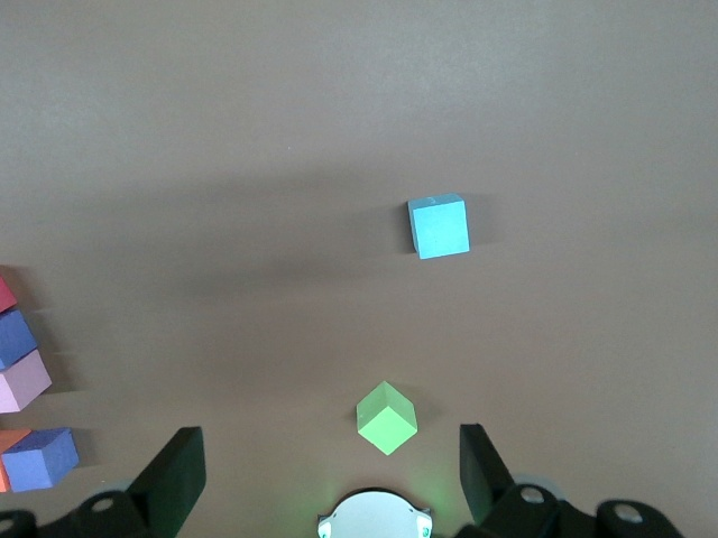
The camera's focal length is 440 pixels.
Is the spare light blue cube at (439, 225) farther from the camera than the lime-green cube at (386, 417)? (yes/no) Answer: No.
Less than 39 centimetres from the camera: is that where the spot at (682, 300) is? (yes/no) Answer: No.
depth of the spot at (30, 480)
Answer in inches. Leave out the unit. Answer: 24.4
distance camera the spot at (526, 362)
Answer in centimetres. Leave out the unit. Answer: 62.0
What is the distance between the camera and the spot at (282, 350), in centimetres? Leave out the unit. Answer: 61.5
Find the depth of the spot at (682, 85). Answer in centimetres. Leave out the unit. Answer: 49.6
